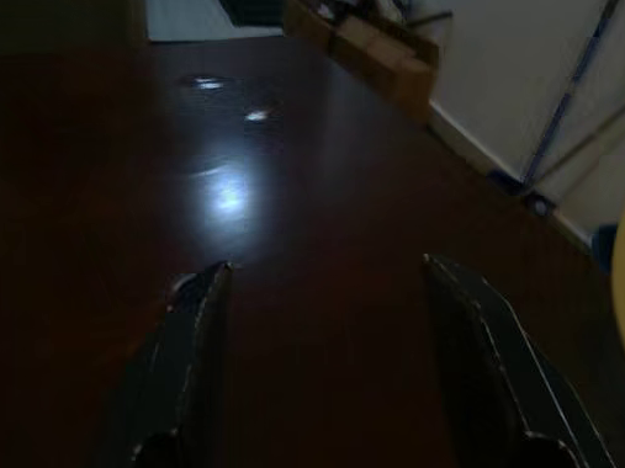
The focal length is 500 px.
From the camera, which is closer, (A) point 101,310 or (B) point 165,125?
(A) point 101,310

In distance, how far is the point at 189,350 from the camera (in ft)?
0.255

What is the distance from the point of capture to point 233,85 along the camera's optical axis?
48.5 cm

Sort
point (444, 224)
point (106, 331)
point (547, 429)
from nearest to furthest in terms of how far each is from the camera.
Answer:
point (547, 429), point (106, 331), point (444, 224)

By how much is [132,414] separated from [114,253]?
0.239 m

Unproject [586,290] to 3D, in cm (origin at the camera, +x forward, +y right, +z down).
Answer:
(33.3, 17.5, 3.6)

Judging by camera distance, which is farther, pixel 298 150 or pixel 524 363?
pixel 298 150

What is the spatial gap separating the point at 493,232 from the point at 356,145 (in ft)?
0.453

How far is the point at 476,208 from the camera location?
394 mm

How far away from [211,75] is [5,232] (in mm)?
271

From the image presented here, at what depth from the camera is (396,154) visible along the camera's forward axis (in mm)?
442

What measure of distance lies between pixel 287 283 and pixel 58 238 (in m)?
0.139

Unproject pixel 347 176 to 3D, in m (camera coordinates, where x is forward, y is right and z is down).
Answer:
(0.401, 0.027, -0.045)

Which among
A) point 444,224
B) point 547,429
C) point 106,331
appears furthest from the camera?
point 444,224

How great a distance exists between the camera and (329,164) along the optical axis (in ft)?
1.348

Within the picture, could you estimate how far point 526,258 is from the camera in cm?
35.3

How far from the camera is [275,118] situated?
450 mm

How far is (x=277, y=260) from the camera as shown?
1.012 ft

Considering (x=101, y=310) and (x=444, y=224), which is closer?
(x=101, y=310)

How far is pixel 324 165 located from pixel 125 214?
0.164m

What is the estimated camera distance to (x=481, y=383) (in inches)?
3.12

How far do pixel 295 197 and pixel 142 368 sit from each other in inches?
11.58

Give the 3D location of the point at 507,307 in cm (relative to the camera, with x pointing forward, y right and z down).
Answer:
(8.7, 3.3, 1.2)
